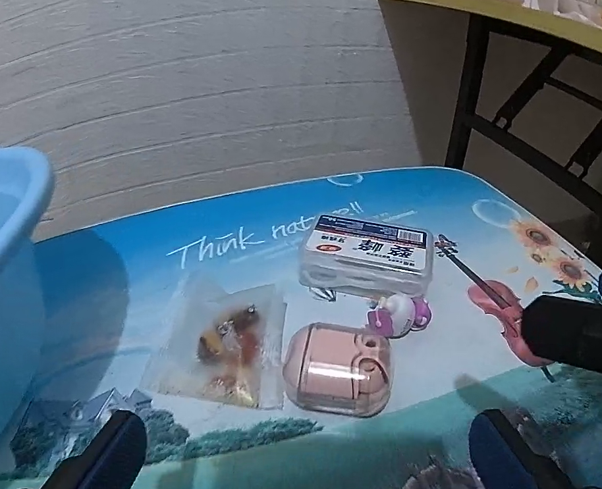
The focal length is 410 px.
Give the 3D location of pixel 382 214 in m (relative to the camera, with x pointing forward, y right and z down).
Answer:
(0.323, 0.065, -0.025)

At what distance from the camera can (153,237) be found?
0.962 ft

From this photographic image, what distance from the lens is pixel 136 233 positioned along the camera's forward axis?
299mm

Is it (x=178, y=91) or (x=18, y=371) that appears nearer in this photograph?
(x=18, y=371)

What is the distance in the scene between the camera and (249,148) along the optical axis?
76.9 centimetres

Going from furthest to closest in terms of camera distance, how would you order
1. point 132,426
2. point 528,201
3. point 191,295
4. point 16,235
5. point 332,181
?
point 528,201 → point 332,181 → point 191,295 → point 16,235 → point 132,426

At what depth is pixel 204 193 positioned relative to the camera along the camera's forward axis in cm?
79.0

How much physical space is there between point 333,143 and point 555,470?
800mm

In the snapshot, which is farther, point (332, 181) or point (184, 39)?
point (184, 39)

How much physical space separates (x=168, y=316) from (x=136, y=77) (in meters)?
0.56

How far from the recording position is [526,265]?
0.27m

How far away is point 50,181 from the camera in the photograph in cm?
16.1

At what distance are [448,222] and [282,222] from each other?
13.3cm

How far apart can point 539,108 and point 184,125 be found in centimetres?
79.2

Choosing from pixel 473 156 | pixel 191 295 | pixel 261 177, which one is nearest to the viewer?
pixel 191 295

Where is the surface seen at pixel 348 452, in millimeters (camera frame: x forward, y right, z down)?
(154, 20, 87)

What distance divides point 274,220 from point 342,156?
1.880 feet

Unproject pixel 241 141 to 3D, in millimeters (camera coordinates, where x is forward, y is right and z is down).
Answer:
(757, -113, -199)

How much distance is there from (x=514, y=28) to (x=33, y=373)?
2.832 ft

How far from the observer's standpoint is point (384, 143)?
2.824 feet

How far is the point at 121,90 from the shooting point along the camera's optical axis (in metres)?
0.62

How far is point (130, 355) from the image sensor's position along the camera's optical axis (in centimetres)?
19.8

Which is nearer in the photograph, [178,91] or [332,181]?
[332,181]
